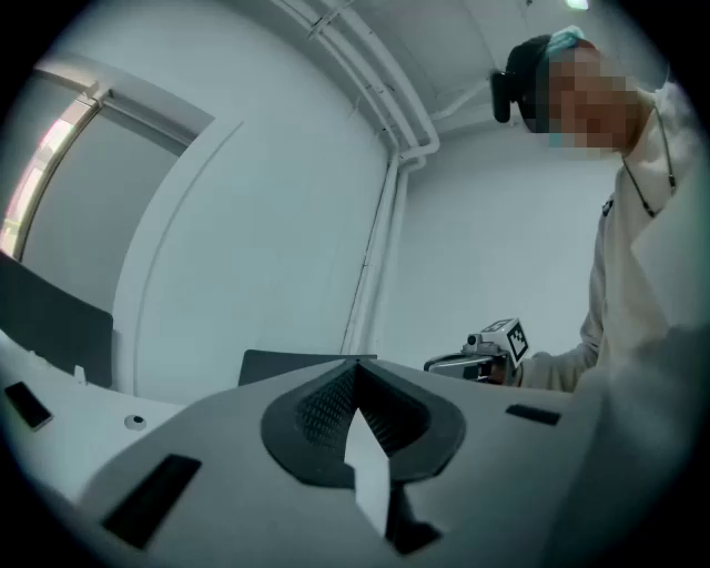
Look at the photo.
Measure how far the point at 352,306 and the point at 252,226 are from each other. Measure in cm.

72.3 cm

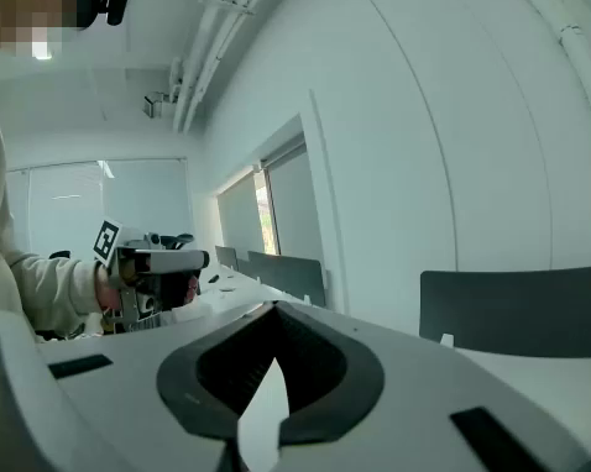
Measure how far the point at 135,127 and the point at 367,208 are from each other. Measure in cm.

290.7 cm

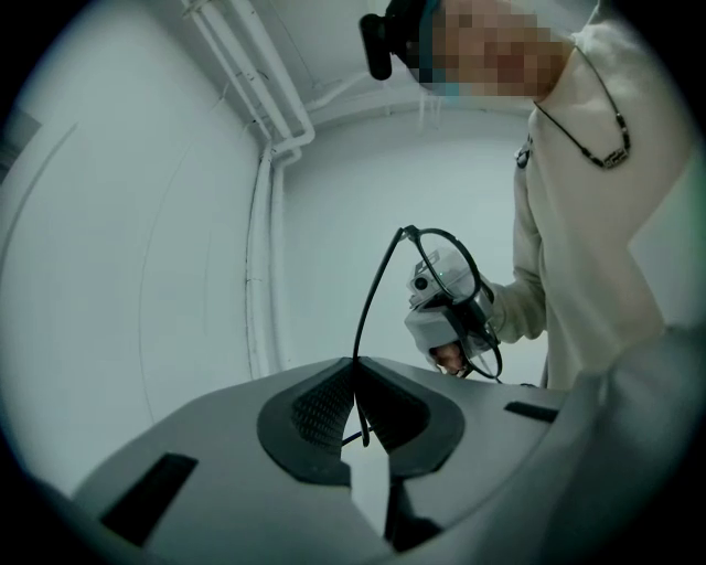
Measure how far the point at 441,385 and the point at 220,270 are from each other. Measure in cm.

93.4 cm

